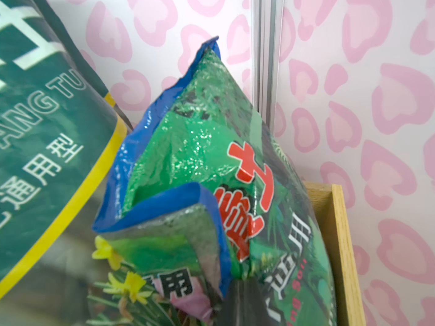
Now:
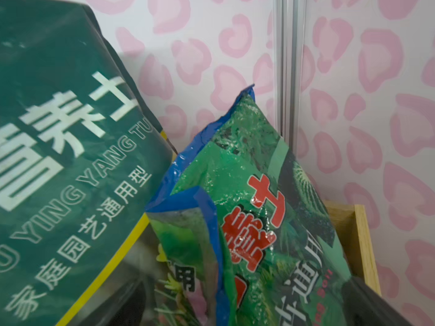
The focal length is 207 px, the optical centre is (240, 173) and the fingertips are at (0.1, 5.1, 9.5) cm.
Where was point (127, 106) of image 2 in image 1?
[43, 51]
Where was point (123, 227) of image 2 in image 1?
[39, 216]
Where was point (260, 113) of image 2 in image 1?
[229, 73]
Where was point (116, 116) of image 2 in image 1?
[25, 62]
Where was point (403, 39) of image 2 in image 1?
out of view
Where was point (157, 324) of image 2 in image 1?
out of view
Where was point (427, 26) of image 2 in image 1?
out of view
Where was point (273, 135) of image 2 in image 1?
[246, 101]
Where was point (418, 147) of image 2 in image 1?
[399, 123]
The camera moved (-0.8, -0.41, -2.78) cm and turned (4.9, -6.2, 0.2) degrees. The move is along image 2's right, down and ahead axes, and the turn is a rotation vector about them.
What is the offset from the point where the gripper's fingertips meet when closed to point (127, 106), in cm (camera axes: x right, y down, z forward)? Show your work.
Same point in image 1: (43, 51)
Lens distortion: small
Corrected for the turn = (43, 51) rotated by (-4.9, 6.2, -0.2) degrees = (88, 83)
Shift in x = 88 - 127 = -39 px
Pixels from centre = 88 - 240 = -152 px
Depth = (focal length * move right - pixels from centre * move ahead) / shift = (207 * (-0.8) - (-152) * (-2.78)) / (-39) = (-165.6 - 422.56) / (-39) = -588.16 / (-39) = 15.1 cm
Right of the camera ~ -8.2 cm
Down from the camera ~ -4.5 cm
From the fingertips = (right, down, depth) - fingertips = (-8.2, -4.5, 15.1) - (0.1, 5.1, 9.5) = (-8.3, -9.6, 5.6) cm
Would closing now pinch that exact spot? no
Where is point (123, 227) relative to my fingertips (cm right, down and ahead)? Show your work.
Same point in image 1: (39, 216)
Lens distortion: small
Corrected for the turn = (39, 216) rotated by (-4.9, 6.2, -0.2) degrees = (75, 231)
Shift in x = 75 - 123 = -48 px
Pixels from centre = 75 - 240 = -165 px
Depth = (focal length * move right - pixels from centre * move ahead) / shift = (207 * (-0.8) - (-165) * (-2.78)) / (-48) = (-165.6 - 458.7) / (-48) = -624.3 / (-48) = 13.0 cm
Right of the camera ~ -7.4 cm
Down from the camera ~ 3.2 cm
From the fingertips = (right, down, depth) - fingertips = (-7.4, 3.2, 13.0) - (0.1, 5.1, 9.5) = (-7.5, -1.9, 3.5) cm
Would closing now pinch that exact spot? no
